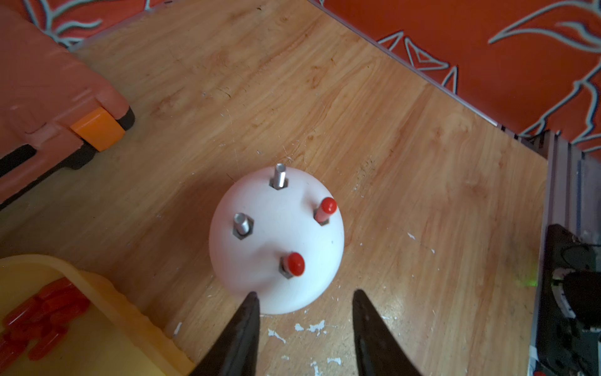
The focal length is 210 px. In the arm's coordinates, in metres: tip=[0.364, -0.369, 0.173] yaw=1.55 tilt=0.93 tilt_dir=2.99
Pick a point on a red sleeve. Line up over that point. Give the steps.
Red sleeve: pixel (294, 263)
Going straight down, the gripper lands at: (291, 297)
Gap right in the image ≈ -0.002 m
Gap up in the image ≈ 0.017 m
Image right, in the arm's axes = (cos(yaw), sin(yaw)) = (cos(1.55), sin(1.55)) = (0.021, 1.000)
Image up, in the arm's axes = (-sin(yaw), cos(yaw)) = (-1.000, 0.021)
Move = gap right × image right + gap up × image up = -0.002 × (0.021, 1.000) + 0.017 × (-1.000, 0.021) = (-0.017, -0.002) m
New position = tip + move = (0.364, -0.369) + (-0.017, -0.002) = (0.347, -0.371) m
Length of the move = √((-0.017)² + (-0.002)²) = 0.017 m
Lined up to begin with (within 0.02 m)? 0.017 < 0.02, so yes
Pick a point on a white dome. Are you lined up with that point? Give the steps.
White dome: pixel (286, 227)
Going straight down, the gripper lands at: (291, 297)
Gap right in the image ≈ -0.006 m
Gap up in the image ≈ 0.041 m
Image right, in the arm's axes = (cos(yaw), sin(yaw)) = (cos(1.55), sin(1.55)) = (0.021, 1.000)
Image up, in the arm's axes = (-sin(yaw), cos(yaw)) = (-1.000, 0.021)
Move = gap right × image right + gap up × image up = -0.006 × (0.021, 1.000) + 0.041 × (-1.000, 0.021) = (-0.041, -0.005) m
New position = tip + move = (0.364, -0.369) + (-0.041, -0.005) = (0.323, -0.374) m
Length of the move = √((-0.041)² + (-0.005)²) = 0.041 m
Lined up (within 0.02 m)? 0.041 ≥ 0.02, so no
